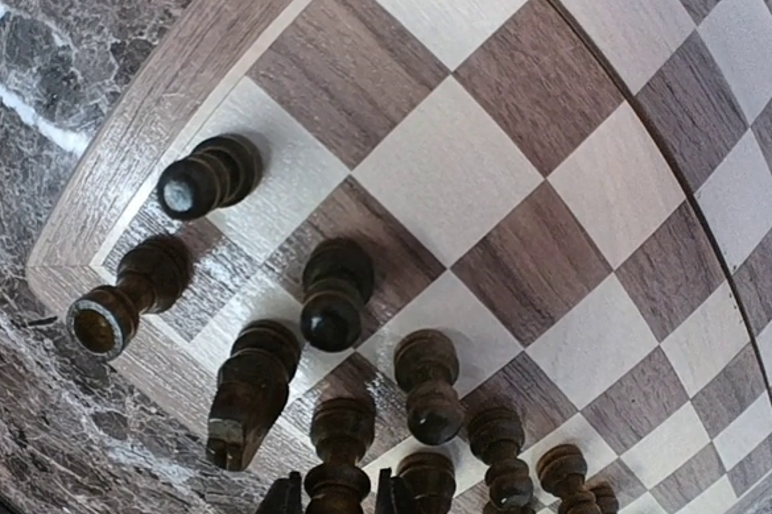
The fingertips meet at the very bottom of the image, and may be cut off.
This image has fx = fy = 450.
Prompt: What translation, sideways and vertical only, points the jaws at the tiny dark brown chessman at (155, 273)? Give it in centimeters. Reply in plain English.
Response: Needs 4.0 cm left and 4.6 cm up to point at the tiny dark brown chessman at (155, 273).

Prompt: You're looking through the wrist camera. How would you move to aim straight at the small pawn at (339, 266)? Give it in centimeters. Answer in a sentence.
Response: It needs 0.0 cm right and 4.8 cm up.

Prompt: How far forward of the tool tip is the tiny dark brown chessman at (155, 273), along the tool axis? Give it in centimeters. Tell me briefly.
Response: Estimated 2.2 cm.

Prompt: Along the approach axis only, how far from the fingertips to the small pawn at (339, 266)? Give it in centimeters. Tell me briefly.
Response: Looks like 2.0 cm.

